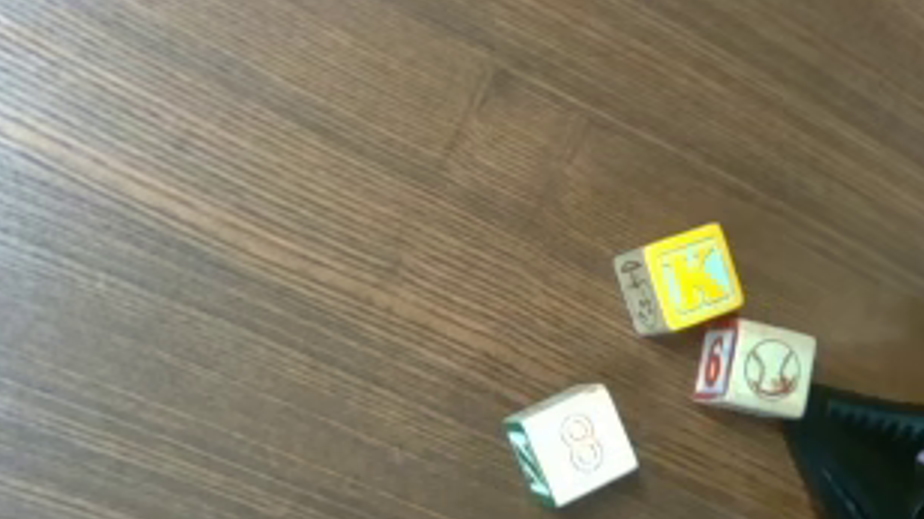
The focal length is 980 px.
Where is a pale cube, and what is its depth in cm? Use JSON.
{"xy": [574, 451], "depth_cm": 30.6}
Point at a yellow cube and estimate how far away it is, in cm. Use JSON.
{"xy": [682, 286], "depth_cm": 32.0}
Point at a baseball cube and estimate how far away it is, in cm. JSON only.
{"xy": [754, 367], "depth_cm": 32.8}
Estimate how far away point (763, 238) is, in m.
0.36
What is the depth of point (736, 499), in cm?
35.7
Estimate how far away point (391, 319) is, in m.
0.32
